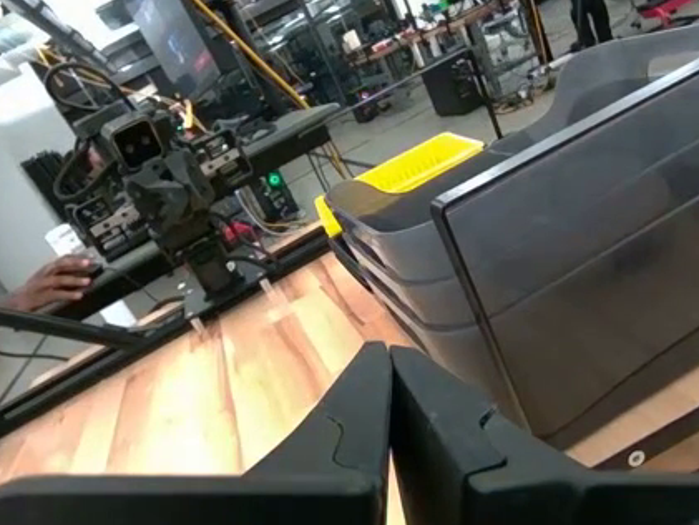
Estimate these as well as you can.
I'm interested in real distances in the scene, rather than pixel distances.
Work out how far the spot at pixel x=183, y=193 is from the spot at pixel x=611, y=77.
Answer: I'd say 38 centimeters.
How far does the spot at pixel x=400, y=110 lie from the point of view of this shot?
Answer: 566 centimeters or so.
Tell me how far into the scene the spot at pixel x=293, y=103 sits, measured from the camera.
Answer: Roughly 145 centimeters.
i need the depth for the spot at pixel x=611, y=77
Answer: About 32 centimeters.
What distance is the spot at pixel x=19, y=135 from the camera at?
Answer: Maybe 513 centimeters.
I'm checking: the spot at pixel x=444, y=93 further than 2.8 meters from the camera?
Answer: Yes.
